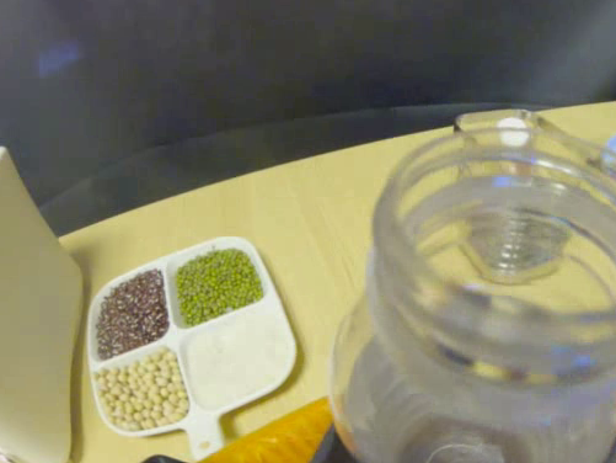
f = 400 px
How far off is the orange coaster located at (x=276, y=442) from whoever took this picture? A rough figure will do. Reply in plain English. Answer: Looking through the camera, the orange coaster located at (x=276, y=442) is about 0.11 m away.
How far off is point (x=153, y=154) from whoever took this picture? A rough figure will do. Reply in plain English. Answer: Looking through the camera, point (x=153, y=154) is about 0.54 m away.
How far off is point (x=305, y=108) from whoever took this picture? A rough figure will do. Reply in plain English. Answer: Looking through the camera, point (x=305, y=108) is about 0.54 m away.
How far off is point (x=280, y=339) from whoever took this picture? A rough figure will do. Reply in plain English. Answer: Looking through the camera, point (x=280, y=339) is about 0.24 m away.
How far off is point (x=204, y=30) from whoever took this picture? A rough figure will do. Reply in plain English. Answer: Looking through the camera, point (x=204, y=30) is about 0.44 m away.
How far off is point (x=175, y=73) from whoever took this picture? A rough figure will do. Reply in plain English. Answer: Looking through the camera, point (x=175, y=73) is about 0.47 m away.
